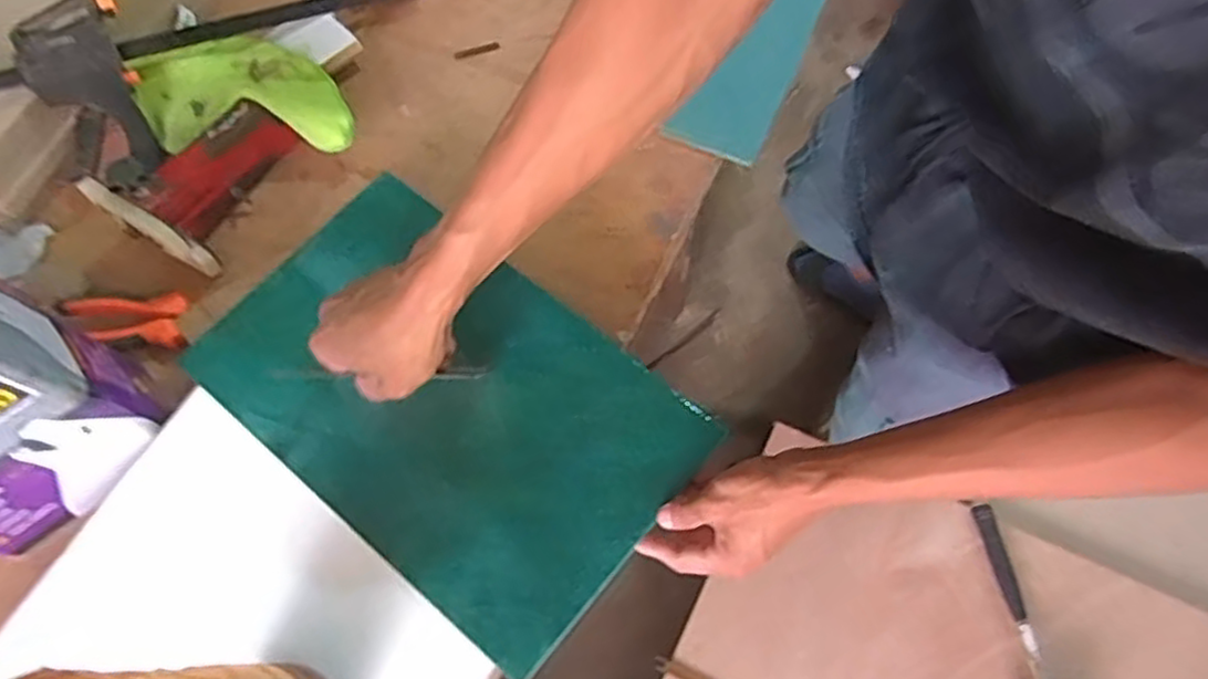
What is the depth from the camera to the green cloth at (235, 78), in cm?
77.4
